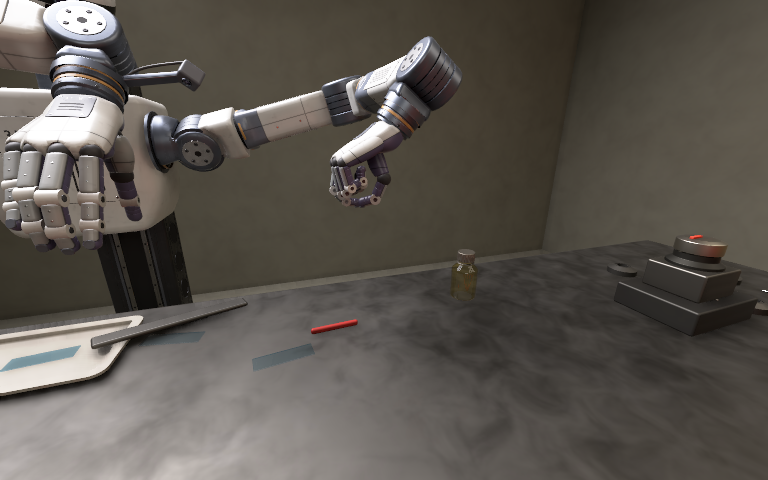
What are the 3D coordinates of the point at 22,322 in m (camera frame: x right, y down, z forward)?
(-2.163, 0.494, 1.828)

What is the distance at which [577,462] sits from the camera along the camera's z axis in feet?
0.993

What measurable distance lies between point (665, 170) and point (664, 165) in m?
0.035

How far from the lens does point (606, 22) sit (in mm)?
2369

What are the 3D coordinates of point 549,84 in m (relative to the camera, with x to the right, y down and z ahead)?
(1.423, -1.337, 2.627)

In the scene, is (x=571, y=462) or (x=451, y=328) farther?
(x=451, y=328)

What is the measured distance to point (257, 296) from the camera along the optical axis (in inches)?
24.52

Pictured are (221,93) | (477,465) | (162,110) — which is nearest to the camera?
(477,465)

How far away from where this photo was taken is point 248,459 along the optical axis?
0.995ft

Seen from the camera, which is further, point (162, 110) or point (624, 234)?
point (624, 234)

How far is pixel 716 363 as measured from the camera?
17.38 inches

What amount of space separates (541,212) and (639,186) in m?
0.838

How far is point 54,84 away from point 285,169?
187.0 centimetres

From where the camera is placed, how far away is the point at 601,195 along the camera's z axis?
2530 millimetres

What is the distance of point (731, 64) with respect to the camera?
175.5 cm

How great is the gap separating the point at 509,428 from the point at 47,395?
0.556 meters

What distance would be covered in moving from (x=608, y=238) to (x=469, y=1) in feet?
6.977

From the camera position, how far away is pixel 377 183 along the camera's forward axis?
18.85 inches

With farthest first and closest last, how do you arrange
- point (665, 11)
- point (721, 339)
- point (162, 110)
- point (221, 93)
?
point (665, 11) → point (221, 93) → point (162, 110) → point (721, 339)

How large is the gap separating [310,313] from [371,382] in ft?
0.677

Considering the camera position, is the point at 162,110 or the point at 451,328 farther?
the point at 162,110

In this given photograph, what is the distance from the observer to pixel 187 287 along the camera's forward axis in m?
0.959

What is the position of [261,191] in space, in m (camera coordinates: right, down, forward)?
(-0.850, -0.337, 2.120)
